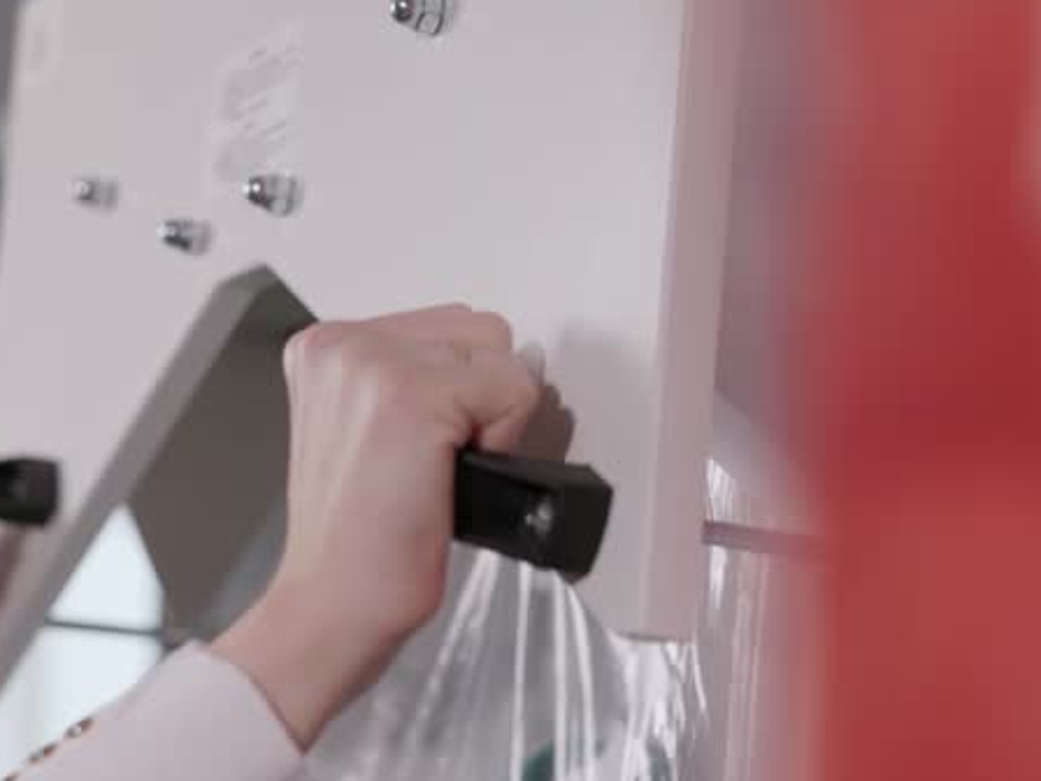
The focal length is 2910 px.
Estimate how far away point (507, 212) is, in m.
0.846
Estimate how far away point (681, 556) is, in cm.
77.9
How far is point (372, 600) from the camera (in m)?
0.819
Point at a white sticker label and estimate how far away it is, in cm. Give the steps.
Pixel: (256, 110)
Opposite edges: (228, 187), (289, 26)
Size in pixels = √((289 - 228)² + (187 - 26)²) = 172 px
Actual size ≈ 6.0 cm
Distance from the camera = focal length × actual size / size in pixels = 2910 × 6.0 / 172 = 101.5 cm
